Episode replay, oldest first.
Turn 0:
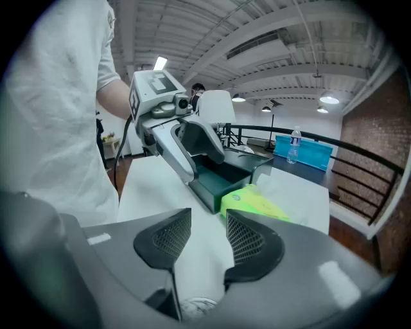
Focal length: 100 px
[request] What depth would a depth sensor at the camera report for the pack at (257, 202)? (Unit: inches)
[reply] 6.5 in
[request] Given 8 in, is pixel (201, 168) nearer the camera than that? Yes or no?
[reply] No
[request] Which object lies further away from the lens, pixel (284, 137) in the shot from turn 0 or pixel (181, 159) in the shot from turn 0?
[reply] Pixel (284, 137) in the shot from turn 0
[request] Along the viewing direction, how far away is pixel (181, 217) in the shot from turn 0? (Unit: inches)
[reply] 3.6 in
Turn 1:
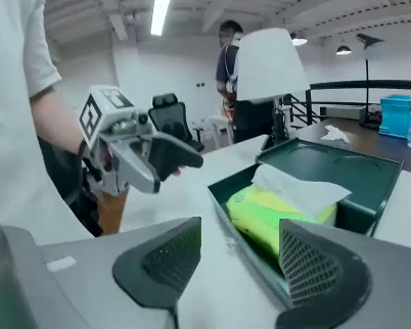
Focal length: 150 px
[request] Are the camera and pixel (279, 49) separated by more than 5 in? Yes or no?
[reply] Yes
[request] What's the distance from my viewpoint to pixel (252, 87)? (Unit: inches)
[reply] 13.2 in
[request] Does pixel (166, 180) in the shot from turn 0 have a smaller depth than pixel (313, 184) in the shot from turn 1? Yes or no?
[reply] No
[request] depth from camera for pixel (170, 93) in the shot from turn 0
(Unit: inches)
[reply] 5.1 in
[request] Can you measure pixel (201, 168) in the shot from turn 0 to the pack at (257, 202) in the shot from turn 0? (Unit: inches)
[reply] 10.5 in
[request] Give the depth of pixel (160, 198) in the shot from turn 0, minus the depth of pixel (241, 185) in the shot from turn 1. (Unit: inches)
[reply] -3.1 in
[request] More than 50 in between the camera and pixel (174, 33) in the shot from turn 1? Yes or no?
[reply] Yes
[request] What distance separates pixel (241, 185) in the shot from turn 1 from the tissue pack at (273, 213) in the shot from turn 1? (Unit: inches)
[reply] 5.6 in
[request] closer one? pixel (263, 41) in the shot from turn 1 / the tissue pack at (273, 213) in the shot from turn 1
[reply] The tissue pack at (273, 213) in the shot from turn 1
